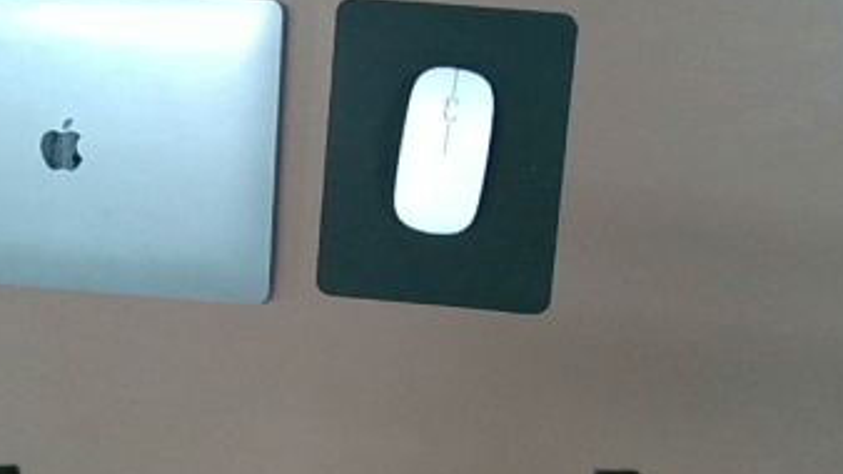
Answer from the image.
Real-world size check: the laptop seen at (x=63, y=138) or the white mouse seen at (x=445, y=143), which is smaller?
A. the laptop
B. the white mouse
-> B
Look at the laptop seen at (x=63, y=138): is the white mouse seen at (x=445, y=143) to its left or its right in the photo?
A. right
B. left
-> A
